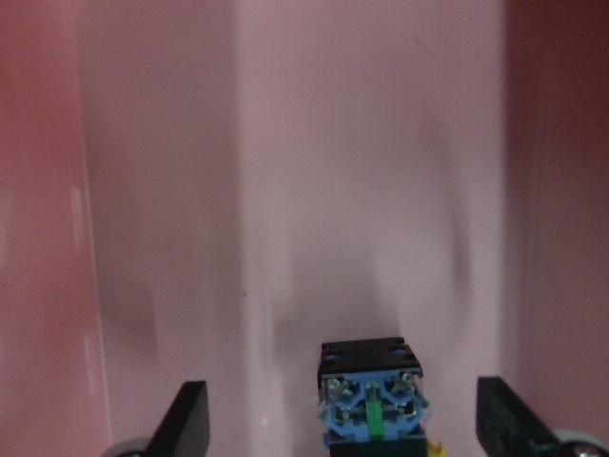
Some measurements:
range the button seen at (370, 400) to the spot at pixel (308, 63) (inches): 4.7
the button seen at (370, 400) range from camera (inches): 5.6
distance from camera to the spot at pixel (96, 220) (inches): 6.6
farther of the spot at pixel (291, 217) and the spot at pixel (415, 421): spot at pixel (291, 217)
